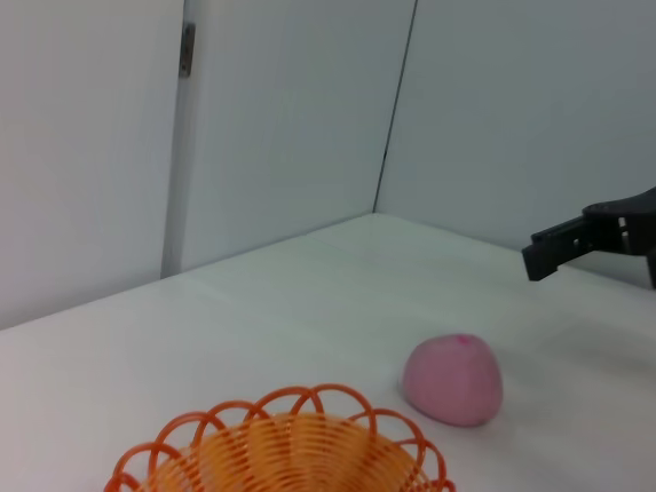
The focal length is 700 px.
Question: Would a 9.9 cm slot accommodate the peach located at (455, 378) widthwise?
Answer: yes

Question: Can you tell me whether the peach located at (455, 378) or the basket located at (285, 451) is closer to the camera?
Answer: the basket

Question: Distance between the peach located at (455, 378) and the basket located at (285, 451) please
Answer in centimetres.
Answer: roughly 13 cm

